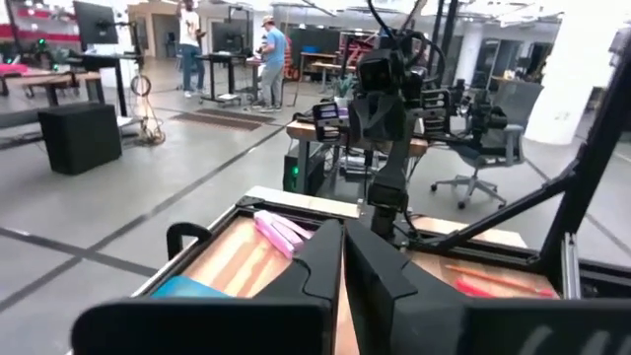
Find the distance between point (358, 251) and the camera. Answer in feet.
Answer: 0.3 feet
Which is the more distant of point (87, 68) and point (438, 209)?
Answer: Point (87, 68)
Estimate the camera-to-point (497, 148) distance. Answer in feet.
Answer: 9.1 feet
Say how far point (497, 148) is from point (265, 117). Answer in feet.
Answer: 12.2 feet
